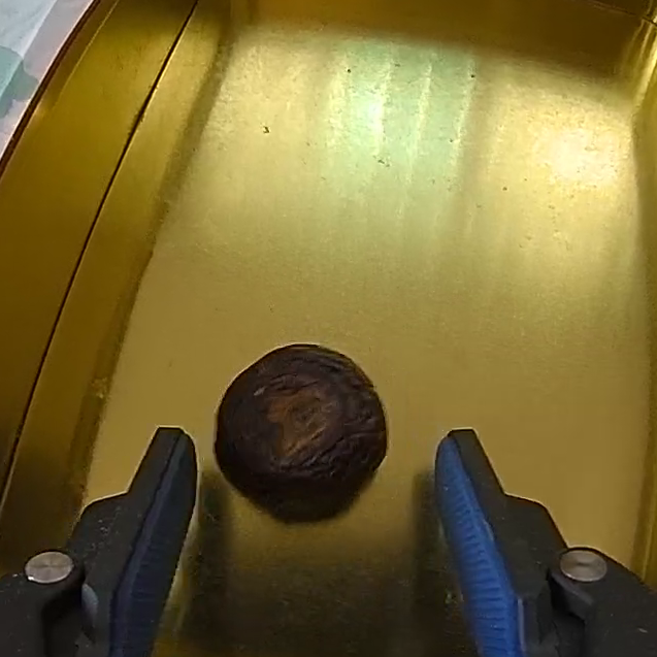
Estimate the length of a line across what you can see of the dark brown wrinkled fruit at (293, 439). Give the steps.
True size ≈ 3.6 cm
Edge pixels: (243, 495), (360, 367)
Size in the image = √((360 - 243)² + (495 - 367)²) = 173 px
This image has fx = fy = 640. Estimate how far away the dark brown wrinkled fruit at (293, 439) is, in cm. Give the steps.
Depth = focal length × true size / size in the image = 640 × 3.6 / 173 = 13.3 cm
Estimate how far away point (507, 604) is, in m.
0.07
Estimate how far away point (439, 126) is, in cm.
18.3
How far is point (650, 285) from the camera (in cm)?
16.0
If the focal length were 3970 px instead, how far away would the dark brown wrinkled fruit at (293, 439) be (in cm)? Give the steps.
Depth = focal length × true size / size in the image = 3970 × 3.6 / 173 = 82.6 cm
